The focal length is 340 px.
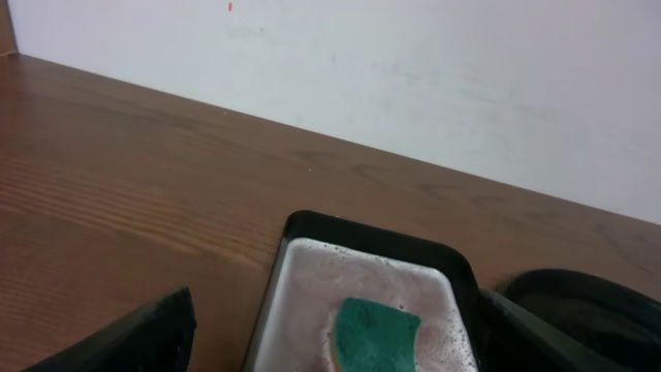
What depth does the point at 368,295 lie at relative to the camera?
1.004 feet

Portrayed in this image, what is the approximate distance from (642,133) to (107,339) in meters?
0.78

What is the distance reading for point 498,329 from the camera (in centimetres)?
8.1

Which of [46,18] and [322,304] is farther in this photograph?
[46,18]

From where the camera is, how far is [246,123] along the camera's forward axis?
552 mm

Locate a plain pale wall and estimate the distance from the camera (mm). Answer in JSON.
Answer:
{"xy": [414, 71], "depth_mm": 533}

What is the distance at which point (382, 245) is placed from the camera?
1.121ft

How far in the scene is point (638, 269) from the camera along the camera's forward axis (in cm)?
49.4

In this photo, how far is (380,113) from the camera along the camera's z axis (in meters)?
0.57

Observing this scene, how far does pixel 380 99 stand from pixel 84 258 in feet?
1.48

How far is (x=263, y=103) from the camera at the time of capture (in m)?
0.57

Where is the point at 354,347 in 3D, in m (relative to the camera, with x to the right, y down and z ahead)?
(0.015, 0.112, 0.234)

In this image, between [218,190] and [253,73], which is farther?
[253,73]

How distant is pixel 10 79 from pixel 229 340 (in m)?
0.53

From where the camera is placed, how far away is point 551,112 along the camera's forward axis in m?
0.56

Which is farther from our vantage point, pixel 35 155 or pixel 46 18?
pixel 46 18

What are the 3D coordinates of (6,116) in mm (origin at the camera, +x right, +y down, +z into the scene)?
(-397, -85, 404)

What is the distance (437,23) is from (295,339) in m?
0.47
